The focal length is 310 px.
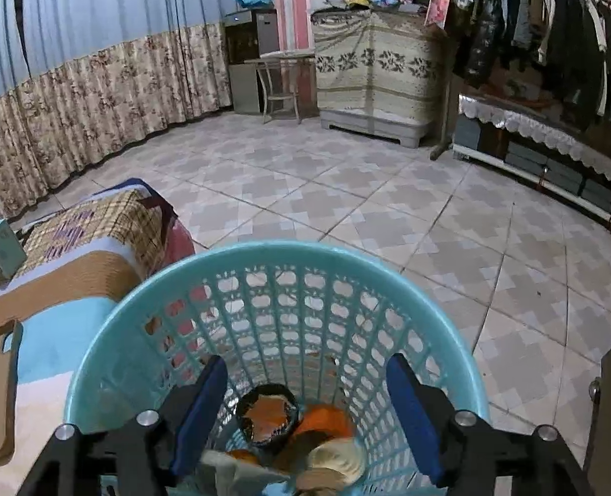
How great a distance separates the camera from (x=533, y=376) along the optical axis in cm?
58.9

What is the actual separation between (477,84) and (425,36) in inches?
15.57

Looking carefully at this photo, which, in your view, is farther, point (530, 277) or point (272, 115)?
point (272, 115)

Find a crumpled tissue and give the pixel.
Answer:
[229,480]

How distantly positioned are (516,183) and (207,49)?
8.866 feet

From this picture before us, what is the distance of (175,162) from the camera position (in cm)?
178.6

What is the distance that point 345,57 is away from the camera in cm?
164.2

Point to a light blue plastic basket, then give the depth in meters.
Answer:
(145, 334), 0.196 meters

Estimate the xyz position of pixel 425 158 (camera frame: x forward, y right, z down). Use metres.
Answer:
(1.636, 0.698, -0.537)

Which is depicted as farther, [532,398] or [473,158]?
[473,158]

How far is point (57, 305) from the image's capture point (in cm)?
21.7

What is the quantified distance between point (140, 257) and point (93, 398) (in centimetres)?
22.1

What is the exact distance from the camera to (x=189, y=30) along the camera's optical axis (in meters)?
2.068

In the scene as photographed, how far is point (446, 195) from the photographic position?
129.2 cm

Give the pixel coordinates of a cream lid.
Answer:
[336,465]

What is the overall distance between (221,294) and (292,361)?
0.112m

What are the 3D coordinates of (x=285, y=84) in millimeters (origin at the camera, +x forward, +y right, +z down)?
(2390, -167, -1434)

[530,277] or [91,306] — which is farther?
[530,277]

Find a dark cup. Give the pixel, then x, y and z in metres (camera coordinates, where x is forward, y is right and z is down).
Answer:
(266,421), at (0.278, -0.041, 0.179)

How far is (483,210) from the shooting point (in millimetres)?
1197

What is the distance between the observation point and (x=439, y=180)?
55.48 inches
